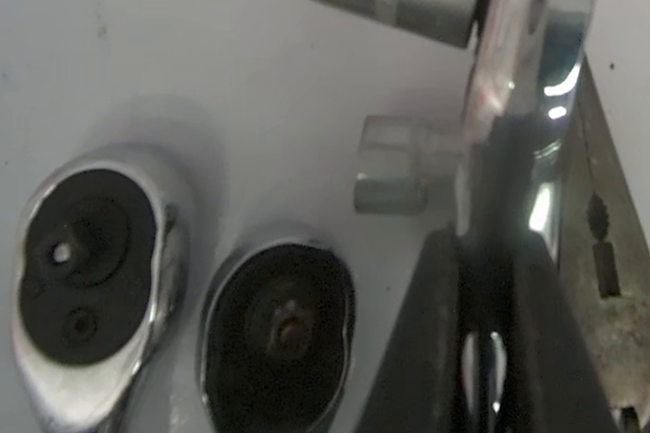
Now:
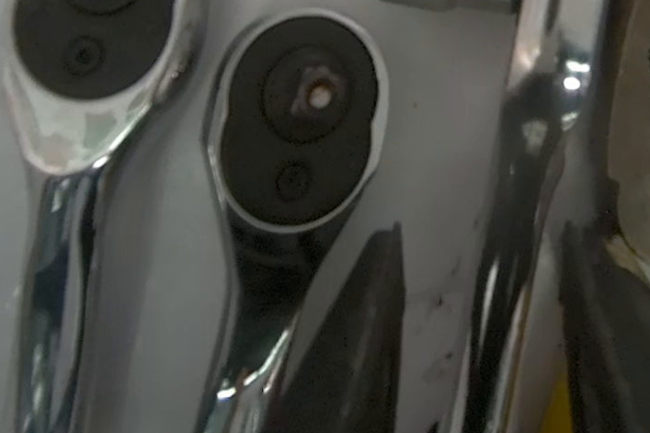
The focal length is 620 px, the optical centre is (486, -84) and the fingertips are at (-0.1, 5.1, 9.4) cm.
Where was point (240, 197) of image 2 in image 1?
[232, 428]
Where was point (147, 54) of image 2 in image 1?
[134, 315]
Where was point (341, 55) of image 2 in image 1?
[310, 277]
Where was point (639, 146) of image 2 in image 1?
[588, 303]
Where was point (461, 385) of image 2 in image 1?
out of view
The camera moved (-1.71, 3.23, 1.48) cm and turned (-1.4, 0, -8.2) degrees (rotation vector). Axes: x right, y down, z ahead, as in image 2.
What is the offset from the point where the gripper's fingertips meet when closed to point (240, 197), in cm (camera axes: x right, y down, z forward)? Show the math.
Same point in image 1: (232, 428)
Lens distortion: small, but non-square pixels can throw off triangulation
Depth by eye ≈ 9.2 cm
Right of the camera ≈ -3.7 cm
Down from the camera ≈ 3.9 cm
From the fingertips = (right, down, depth) − fingertips = (-3.7, 3.9, 9.2) − (-0.1, 5.1, 9.4) = (-3.6, -1.2, -0.2) cm
Between the fingers? maybe
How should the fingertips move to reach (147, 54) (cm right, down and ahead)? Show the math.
Same point in image 1: (134, 315)
Lens distortion: small, but non-square pixels can throw off triangulation
Depth by eye ≈ 9.1 cm
Right of the camera = (x − centre x) × depth ÷ focal length = (147 − 486) × 9.1 ÷ 620 = -5.0 cm
Down from the camera = (y − centre y) × depth ÷ focal length = (54 − (-84)) × 9.1 ÷ 620 = 2.0 cm
From the fingertips = (right, down, depth) − fingertips = (-5.0, 2.0, 9.1) − (-0.1, 5.1, 9.4) = (-4.9, -3.1, -0.3) cm
Between the fingers? no
